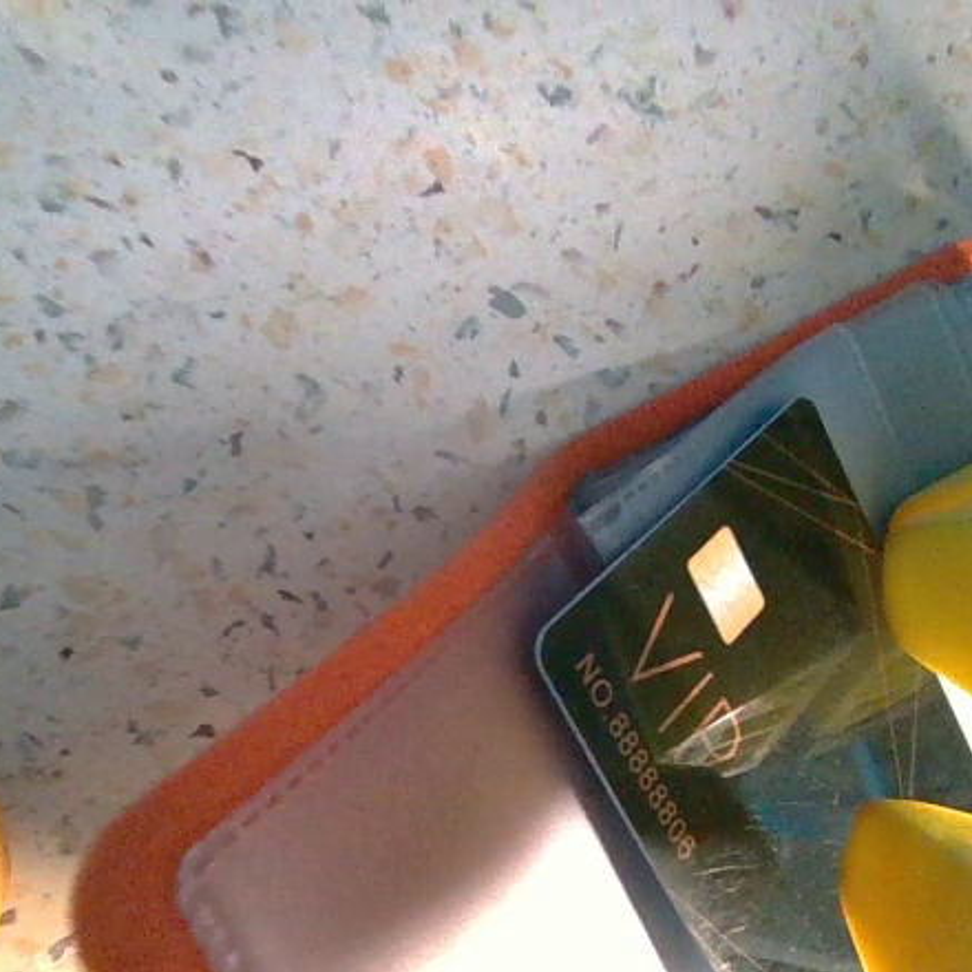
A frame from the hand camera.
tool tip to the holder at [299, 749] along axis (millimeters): 10
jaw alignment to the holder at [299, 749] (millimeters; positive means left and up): (14, 4)
